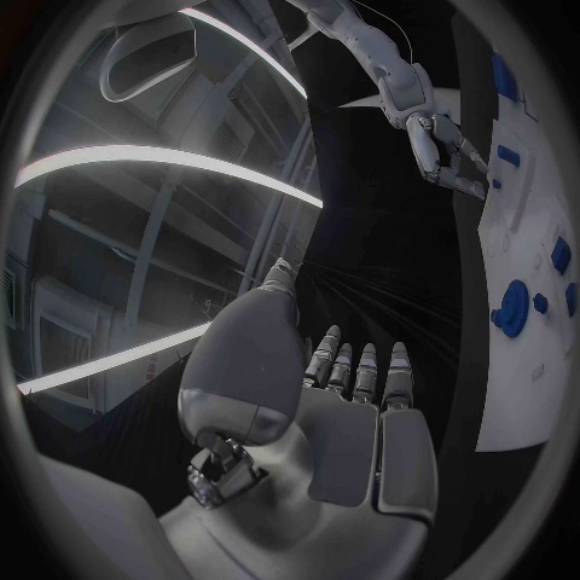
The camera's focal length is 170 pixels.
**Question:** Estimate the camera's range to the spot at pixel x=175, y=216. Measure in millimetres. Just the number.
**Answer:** 1685

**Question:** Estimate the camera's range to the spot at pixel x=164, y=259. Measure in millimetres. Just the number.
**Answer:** 1723

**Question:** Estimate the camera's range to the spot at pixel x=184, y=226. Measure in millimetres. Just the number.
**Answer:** 1788

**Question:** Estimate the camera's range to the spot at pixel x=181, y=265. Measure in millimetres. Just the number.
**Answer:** 1912

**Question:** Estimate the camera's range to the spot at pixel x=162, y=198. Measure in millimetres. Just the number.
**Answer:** 1456

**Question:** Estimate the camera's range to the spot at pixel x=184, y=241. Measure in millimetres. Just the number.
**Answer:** 1857

